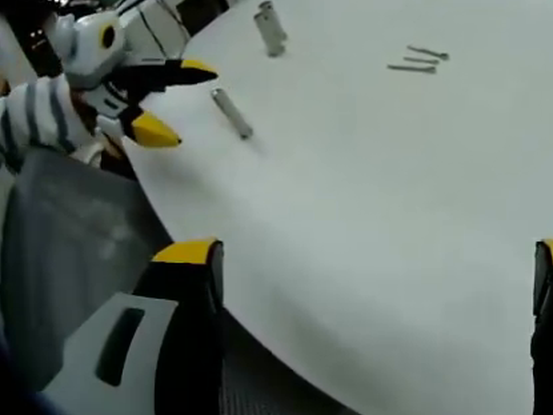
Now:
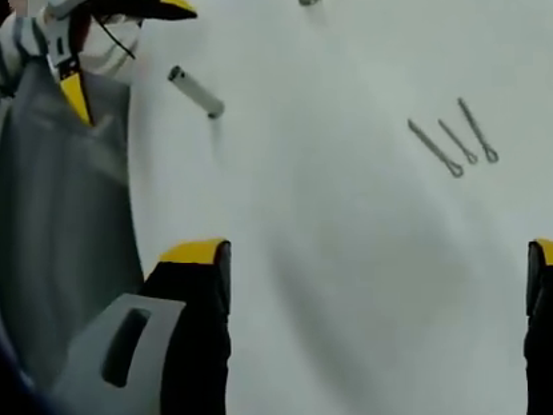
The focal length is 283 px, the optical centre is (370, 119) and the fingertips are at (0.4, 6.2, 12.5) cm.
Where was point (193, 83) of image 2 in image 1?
[232, 103]
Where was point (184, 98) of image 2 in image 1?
[218, 128]
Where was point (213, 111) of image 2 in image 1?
[245, 133]
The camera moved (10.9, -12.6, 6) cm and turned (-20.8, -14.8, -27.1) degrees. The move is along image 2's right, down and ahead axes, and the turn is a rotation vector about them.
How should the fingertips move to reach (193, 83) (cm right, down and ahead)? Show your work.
In image 1: (232, 103)
Lens distortion: too large to triangulate
Depth ≈ 18.9 cm
Right of the camera ≈ -13.8 cm
Down from the camera ≈ -2.8 cm
Offset = (right, down, depth) - fingertips = (-13.8, -2.8, 18.9) - (0.4, 6.2, 12.5) = (-14.2, -9.0, 6.4) cm
Between the fingers? no
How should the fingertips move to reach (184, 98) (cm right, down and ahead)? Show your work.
In image 1: (218, 128)
Lens distortion: too large to triangulate
Depth ≈ 24.2 cm
Right of the camera ≈ -18.9 cm
Down from the camera ≈ -2.2 cm
Offset = (right, down, depth) - fingertips = (-18.9, -2.2, 24.2) - (0.4, 6.2, 12.5) = (-19.3, -8.4, 11.7) cm
Between the fingers? no
